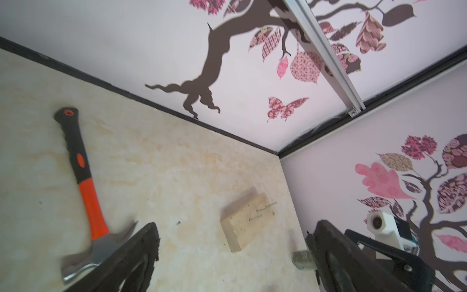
**Question:** What's the actual width across the wooden block (cm)? Answer in a sentence.
**Answer:** I'd say 9 cm.

**Question:** Camera-to-wooden block range (cm)? Tell me briefly.
**Answer:** Looks like 45 cm.

